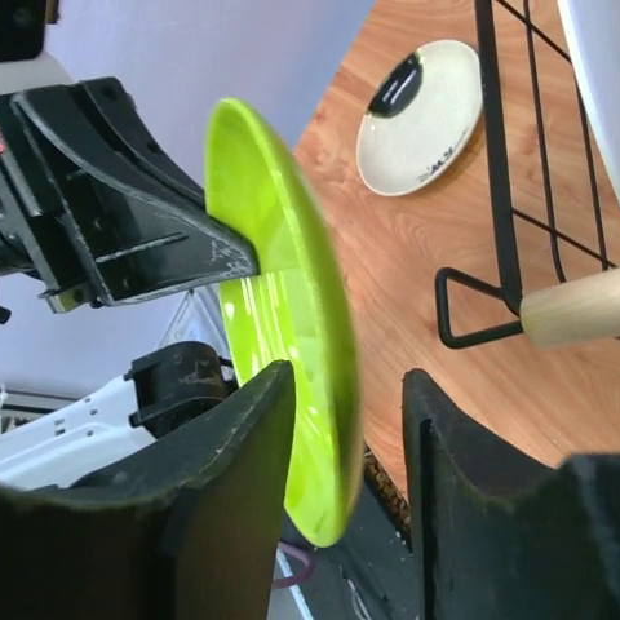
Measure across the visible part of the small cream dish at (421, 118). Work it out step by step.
Physical size: about 15.2 cm
Opposite edges: (383, 195), (459, 41)
Size in pixels = sqrt((459 - 383)^2 + (195 - 41)^2) = 172 px
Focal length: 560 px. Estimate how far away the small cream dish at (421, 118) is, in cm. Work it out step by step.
Depth = focal length * physical size / size in pixels = 560 * 15.2 / 172 = 49.5 cm
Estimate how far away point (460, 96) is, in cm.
48.7
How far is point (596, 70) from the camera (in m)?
0.190
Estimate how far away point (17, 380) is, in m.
0.740
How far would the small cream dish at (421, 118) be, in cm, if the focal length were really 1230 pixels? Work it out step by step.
Depth = focal length * physical size / size in pixels = 1230 * 15.2 / 172 = 108.7 cm
